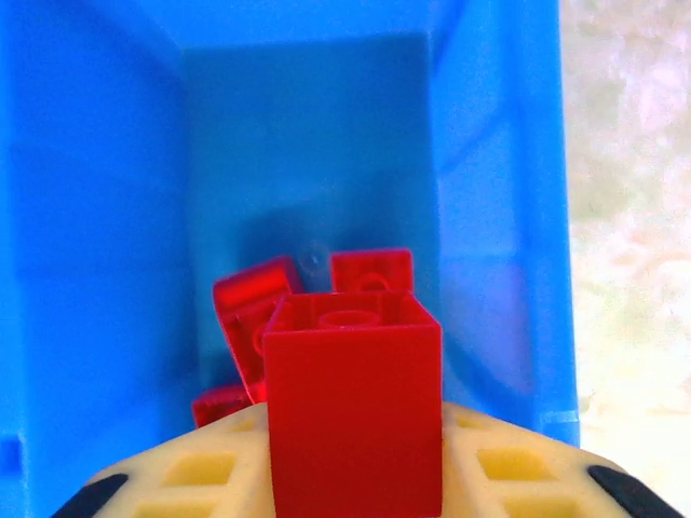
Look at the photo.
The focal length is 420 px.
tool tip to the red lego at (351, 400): 2.6 cm.
